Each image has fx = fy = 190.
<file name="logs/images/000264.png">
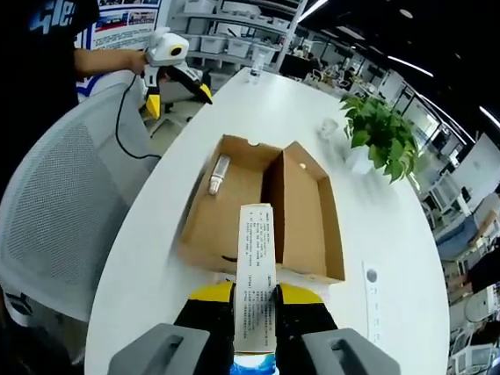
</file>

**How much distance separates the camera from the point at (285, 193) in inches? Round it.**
14 inches

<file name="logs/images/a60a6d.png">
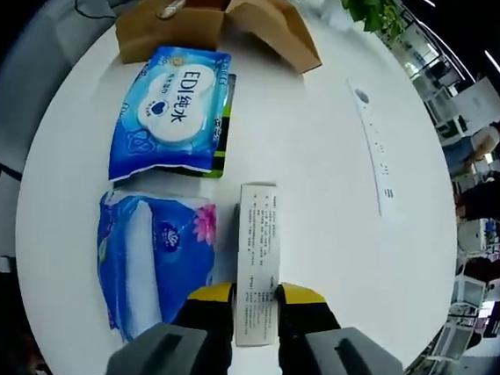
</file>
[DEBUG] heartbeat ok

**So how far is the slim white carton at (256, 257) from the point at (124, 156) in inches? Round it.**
5 inches

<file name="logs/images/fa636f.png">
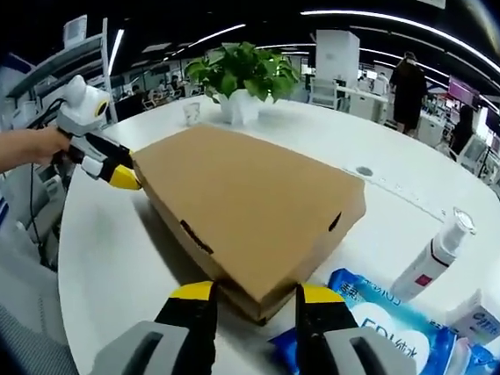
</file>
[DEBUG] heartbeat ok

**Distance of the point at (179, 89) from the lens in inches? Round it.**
195 inches

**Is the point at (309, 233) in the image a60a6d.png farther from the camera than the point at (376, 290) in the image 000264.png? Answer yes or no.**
No

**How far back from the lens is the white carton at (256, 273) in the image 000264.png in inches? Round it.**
5 inches

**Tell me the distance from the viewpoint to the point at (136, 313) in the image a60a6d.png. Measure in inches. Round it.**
3 inches

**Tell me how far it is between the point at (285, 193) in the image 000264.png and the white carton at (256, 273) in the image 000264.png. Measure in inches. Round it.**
10 inches

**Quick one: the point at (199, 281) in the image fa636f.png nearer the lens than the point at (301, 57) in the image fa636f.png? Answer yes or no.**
Yes

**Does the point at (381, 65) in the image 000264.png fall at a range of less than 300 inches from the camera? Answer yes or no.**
Yes

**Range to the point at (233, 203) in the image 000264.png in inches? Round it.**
16 inches

